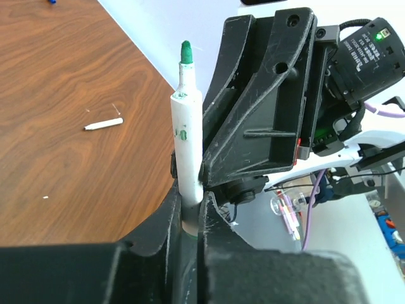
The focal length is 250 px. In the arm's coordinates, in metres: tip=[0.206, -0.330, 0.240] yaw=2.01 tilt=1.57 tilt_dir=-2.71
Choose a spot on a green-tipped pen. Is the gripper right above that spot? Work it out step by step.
Green-tipped pen: pixel (187, 126)
Spot straight below the gripper: (193, 195)
Offset right in the image ≈ -0.046 m
Offset up in the image ≈ -0.009 m (measured parallel to the ground, though from here the point appears above the landing spot)
Image right, in the arm's axes = (cos(yaw), sin(yaw)) = (cos(2.01), sin(2.01)) = (-0.425, 0.905)
Image up, in the arm's axes = (-sin(yaw), cos(yaw)) = (-0.905, -0.425)
Move = offset right * image right + offset up * image up = -0.046 * (-0.425, 0.905) + (-0.009) * (-0.905, -0.425) = (0.028, -0.038) m
New position = tip + move = (0.206, -0.330) + (0.028, -0.038) = (0.234, -0.368) m
Length of the move = sqrt(0.028^2 + (-0.038)^2) = 0.047 m
Lined up (within 0.02 m)? 0.047 >= 0.02, so no
